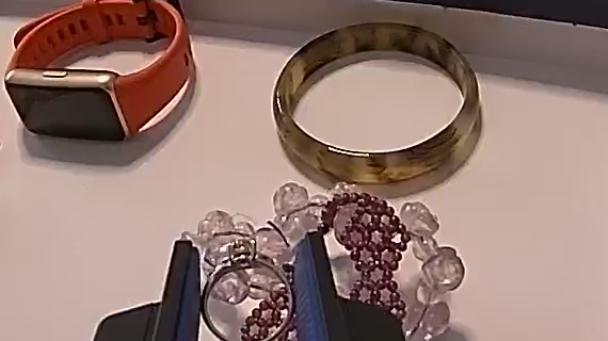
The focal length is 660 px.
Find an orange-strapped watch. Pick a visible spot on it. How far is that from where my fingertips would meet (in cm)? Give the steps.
Where the fingertips would meet: pixel (247, 280), depth ≈ 12.9 cm
Orange-strapped watch: pixel (88, 104), depth ≈ 20.0 cm
Ahead = object depth - fingertip depth = 20.0 - 12.9 = 7.1 cm
Right of the fingertips ≈ -4.9 cm
Down from the fingertips ≈ -3.5 cm
Distance = √(ahead² + right² + down²) = √(7.1² + (-4.9)² + (-3.5)²) = 9.3 cm
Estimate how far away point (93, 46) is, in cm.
24.9
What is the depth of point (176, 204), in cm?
18.6
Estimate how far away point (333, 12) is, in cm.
21.6
